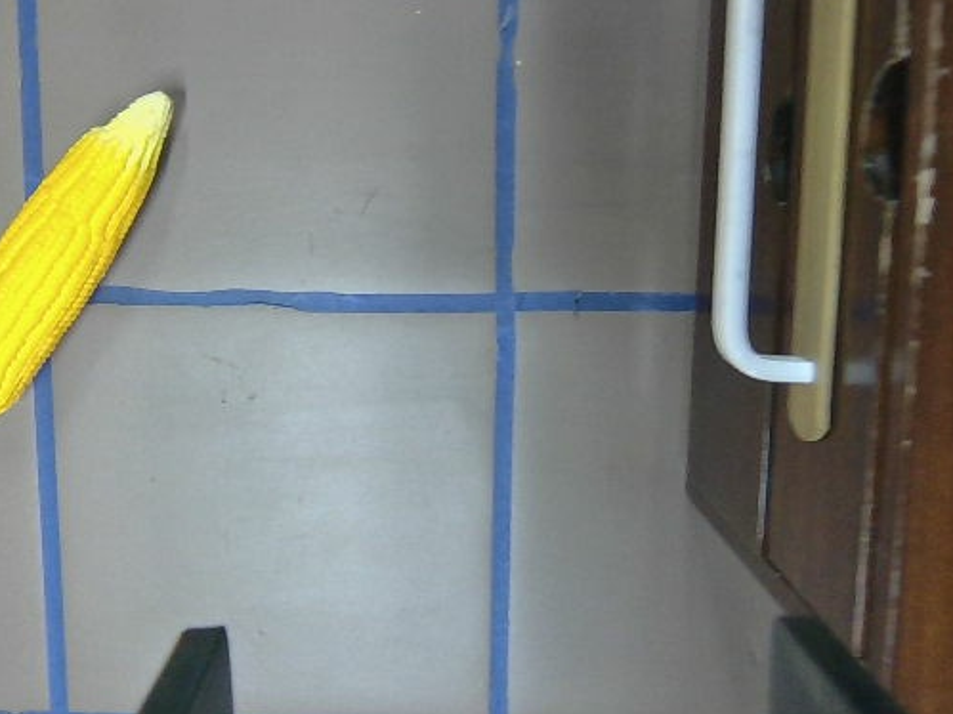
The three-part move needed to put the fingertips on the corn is 190 millimetres to the left, 59 millimetres up and 262 millimetres forward.
